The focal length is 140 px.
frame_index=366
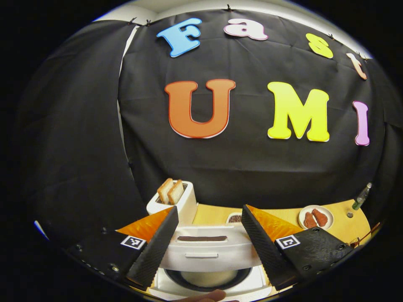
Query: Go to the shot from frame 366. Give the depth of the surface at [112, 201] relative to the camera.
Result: 589 mm from the camera.
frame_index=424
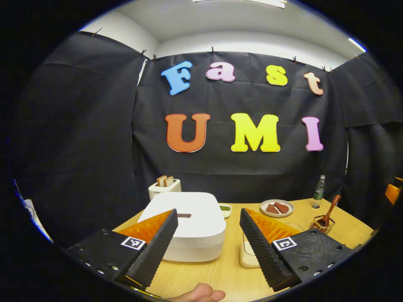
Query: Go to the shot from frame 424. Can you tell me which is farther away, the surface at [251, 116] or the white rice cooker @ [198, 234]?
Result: That would be the surface at [251, 116].
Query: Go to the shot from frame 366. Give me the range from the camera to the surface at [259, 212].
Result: Its depth is about 119 mm.
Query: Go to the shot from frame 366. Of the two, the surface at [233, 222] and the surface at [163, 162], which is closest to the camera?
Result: Going with the surface at [233, 222].
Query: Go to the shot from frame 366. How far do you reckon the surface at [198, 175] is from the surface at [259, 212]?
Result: approx 557 mm
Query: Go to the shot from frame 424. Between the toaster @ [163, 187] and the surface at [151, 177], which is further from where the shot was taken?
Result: The surface at [151, 177] is further away.
